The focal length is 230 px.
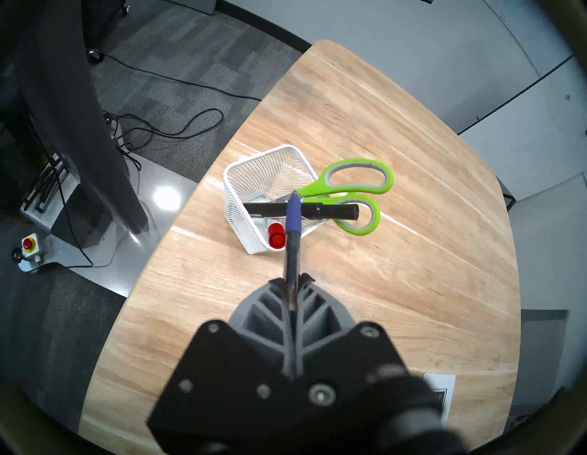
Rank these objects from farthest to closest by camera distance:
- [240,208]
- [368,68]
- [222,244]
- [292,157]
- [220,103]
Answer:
[220,103] → [368,68] → [222,244] → [292,157] → [240,208]

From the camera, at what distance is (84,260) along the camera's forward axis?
0.723m

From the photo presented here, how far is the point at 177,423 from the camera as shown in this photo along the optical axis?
0.042 metres

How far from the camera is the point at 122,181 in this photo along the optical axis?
1.716 feet

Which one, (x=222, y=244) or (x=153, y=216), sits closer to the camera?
(x=222, y=244)

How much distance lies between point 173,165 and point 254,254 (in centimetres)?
95.9

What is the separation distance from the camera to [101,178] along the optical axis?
439 millimetres

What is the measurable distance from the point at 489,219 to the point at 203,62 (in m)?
1.741

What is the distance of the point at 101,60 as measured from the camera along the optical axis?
1026 millimetres

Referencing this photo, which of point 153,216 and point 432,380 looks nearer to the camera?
point 432,380

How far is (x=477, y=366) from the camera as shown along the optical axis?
1.425 ft

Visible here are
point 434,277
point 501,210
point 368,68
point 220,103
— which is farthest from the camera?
point 220,103

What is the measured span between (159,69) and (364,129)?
1.370 m

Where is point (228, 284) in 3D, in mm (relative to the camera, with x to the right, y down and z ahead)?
(-81, 80, 282)

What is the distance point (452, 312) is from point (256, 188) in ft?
1.615

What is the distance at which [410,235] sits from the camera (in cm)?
45.0

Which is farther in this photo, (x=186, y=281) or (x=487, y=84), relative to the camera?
(x=487, y=84)

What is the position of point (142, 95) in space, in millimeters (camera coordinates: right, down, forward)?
(-815, -693, 1083)

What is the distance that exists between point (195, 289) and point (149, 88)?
1.370 m

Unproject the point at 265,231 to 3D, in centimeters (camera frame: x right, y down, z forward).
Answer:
(-3.6, 1.3, 31.4)

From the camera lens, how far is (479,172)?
72.5cm

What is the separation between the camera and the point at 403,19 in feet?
4.317

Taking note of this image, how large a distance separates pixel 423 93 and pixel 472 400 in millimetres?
2206
